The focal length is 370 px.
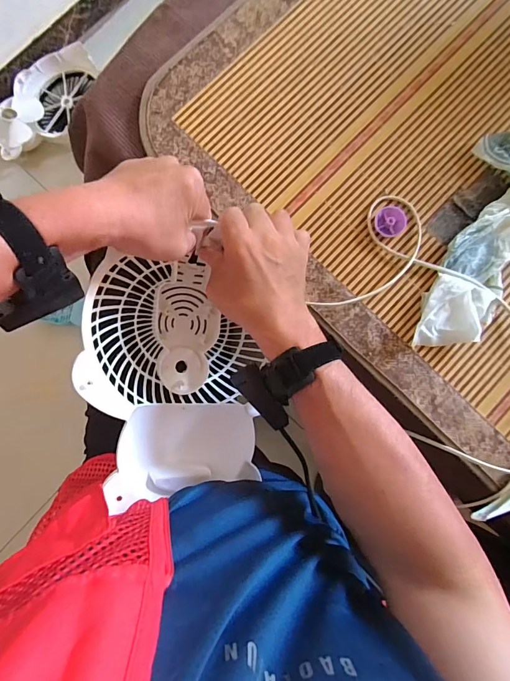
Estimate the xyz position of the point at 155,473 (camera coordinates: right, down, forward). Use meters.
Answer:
(-0.109, 0.146, 0.410)

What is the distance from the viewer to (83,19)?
3.072 feet

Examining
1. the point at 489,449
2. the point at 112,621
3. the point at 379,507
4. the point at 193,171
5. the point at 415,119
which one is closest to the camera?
the point at 112,621

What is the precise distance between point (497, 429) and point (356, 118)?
0.395 meters

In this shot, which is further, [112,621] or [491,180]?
[491,180]

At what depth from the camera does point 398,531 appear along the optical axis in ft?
0.907

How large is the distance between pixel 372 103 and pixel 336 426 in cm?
39.1

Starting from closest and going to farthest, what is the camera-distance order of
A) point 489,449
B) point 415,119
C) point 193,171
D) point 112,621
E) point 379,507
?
point 112,621
point 379,507
point 193,171
point 489,449
point 415,119

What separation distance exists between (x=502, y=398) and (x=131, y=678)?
1.392 feet

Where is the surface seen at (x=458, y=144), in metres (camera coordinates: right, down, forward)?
(0.244, -0.235, 0.448)

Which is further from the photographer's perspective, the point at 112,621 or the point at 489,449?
the point at 489,449

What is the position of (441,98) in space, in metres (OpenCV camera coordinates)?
(0.227, -0.294, 0.455)

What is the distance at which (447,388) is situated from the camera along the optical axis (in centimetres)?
41.3

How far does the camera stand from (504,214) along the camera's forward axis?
0.416 meters

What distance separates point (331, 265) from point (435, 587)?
1.033ft

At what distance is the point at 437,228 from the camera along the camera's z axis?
435mm

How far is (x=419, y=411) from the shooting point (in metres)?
0.410

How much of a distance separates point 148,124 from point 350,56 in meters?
0.261

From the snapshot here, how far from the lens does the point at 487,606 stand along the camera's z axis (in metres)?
0.241

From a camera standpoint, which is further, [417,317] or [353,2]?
[353,2]

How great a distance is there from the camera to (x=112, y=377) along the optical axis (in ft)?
1.261

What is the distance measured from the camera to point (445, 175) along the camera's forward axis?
44.5 cm

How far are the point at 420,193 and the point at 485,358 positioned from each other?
0.205 metres
